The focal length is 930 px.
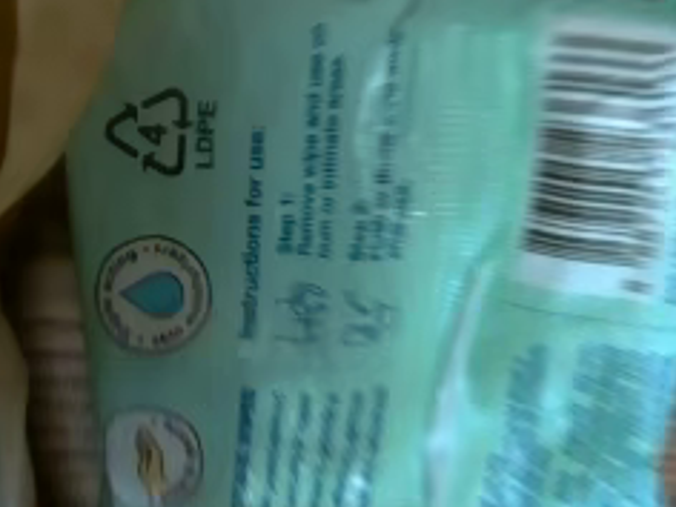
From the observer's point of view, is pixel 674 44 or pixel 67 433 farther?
pixel 67 433

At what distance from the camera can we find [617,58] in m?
0.098

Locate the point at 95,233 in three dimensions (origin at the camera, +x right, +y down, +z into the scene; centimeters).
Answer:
(-2.6, -0.2, 10.0)

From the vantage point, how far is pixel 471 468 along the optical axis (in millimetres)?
111

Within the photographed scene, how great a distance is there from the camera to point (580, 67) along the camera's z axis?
3.86 inches

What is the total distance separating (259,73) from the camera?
0.321ft

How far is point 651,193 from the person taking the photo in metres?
0.100

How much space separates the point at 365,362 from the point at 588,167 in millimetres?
32

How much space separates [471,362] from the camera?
0.107 metres

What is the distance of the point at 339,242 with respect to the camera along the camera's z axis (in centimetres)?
10.1

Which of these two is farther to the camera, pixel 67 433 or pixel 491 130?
pixel 67 433

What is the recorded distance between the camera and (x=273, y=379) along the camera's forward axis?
0.339 feet

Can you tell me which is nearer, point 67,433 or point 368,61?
point 368,61

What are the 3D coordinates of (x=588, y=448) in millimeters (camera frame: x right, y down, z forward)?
(29, 23, 108)

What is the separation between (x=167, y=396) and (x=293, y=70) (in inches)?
1.50

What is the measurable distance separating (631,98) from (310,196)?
0.115 ft

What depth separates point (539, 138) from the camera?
9.9cm

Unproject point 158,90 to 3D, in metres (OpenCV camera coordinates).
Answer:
(-0.019, -0.017, 0.098)

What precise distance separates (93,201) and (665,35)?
63 millimetres

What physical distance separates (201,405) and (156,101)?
0.110 ft
